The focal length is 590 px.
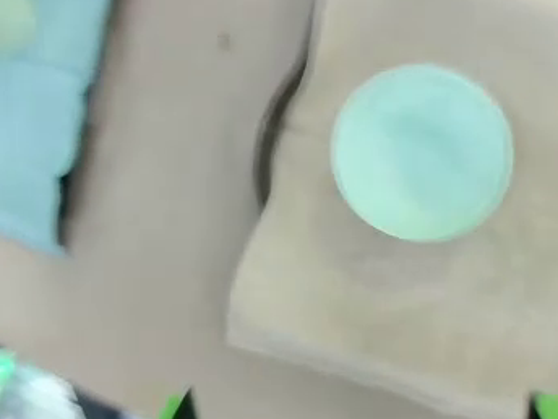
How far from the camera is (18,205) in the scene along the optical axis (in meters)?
0.517

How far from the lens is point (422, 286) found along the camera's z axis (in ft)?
1.395

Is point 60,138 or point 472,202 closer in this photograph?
point 472,202

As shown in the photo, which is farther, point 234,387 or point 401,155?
point 234,387

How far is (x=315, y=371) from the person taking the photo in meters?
0.476

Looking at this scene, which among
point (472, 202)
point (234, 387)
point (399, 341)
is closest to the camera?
point (472, 202)

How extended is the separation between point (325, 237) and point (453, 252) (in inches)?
3.77

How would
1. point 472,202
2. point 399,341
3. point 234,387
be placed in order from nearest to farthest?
1. point 472,202
2. point 399,341
3. point 234,387

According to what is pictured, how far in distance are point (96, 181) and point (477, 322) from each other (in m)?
0.341

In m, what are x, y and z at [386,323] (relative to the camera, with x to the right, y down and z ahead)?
(0.081, 0.087, 0.435)

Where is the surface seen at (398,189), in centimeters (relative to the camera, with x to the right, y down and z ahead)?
(7.9, -1.4, 38.8)

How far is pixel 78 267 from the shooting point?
532mm

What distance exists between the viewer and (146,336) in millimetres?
521

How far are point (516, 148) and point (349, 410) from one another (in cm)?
25.3

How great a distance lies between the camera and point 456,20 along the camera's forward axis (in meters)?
0.380

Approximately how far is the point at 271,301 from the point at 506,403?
201 mm

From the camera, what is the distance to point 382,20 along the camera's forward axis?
0.395 m

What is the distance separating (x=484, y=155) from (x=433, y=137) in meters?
0.037

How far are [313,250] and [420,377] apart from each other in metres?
0.129

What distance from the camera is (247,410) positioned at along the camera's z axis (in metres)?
0.503

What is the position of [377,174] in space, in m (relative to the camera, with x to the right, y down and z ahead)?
(0.065, -0.024, 0.389)

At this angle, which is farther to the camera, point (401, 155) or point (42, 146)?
point (42, 146)

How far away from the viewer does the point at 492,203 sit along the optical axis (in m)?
0.359
